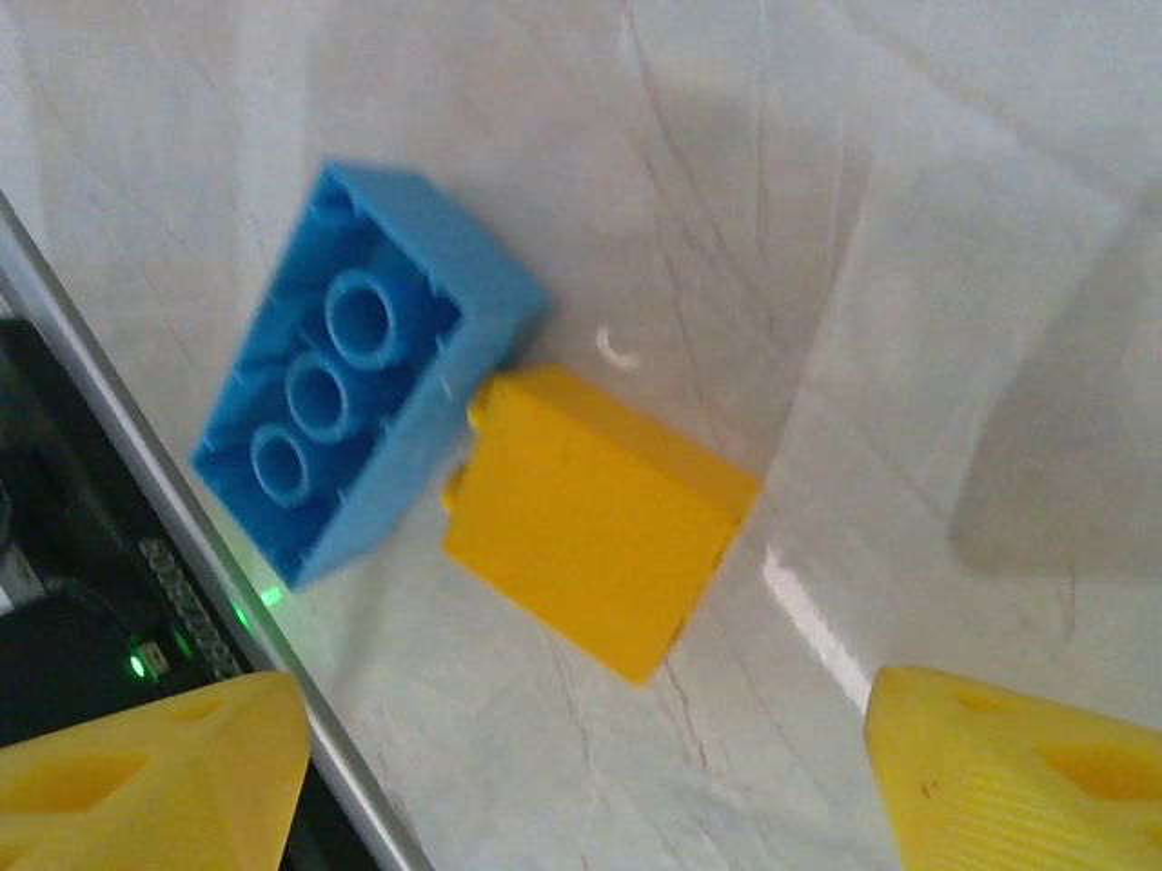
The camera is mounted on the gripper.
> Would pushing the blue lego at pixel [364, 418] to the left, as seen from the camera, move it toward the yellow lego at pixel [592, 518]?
No
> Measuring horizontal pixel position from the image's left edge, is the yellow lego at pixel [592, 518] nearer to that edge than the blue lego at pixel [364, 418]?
No
